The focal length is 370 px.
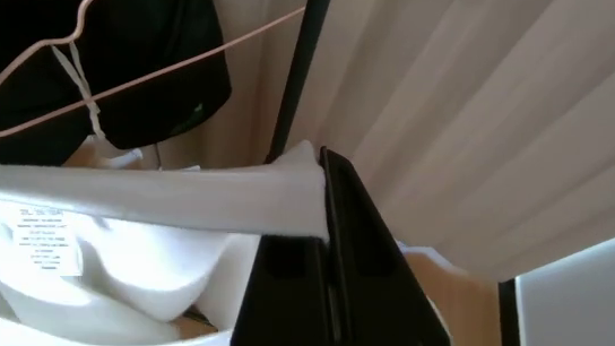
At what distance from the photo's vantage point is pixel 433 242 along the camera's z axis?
137.7 cm

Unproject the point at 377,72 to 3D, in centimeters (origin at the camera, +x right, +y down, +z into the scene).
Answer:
(15.7, -22.8, 83.9)

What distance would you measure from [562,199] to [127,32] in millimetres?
1079

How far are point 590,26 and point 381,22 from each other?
35.1 cm

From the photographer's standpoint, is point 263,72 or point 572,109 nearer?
point 572,109

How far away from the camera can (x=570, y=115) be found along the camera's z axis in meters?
0.782

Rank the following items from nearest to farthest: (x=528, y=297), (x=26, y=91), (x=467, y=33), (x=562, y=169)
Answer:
(x=26, y=91)
(x=467, y=33)
(x=562, y=169)
(x=528, y=297)

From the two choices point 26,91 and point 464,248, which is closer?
point 26,91

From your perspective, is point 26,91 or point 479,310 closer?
point 26,91

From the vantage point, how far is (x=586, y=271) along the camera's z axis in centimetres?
111.8

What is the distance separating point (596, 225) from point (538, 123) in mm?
436

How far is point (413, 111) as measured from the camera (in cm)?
88.9

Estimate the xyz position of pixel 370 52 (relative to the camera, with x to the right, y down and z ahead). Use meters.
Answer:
(0.136, -0.263, 0.802)

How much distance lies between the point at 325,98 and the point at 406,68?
0.232 meters

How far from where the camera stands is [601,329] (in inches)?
39.83

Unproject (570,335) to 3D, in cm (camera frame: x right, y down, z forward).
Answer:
(77.4, 47.9, 109.8)

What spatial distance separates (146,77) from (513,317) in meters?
1.423

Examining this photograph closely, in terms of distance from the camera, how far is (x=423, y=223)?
4.223 ft

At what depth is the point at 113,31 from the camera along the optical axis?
1.599ft

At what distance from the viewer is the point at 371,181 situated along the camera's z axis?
1166 millimetres

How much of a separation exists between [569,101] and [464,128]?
0.206 metres

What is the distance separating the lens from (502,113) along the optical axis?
2.711 feet

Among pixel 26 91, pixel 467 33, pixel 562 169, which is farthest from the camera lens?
pixel 562 169
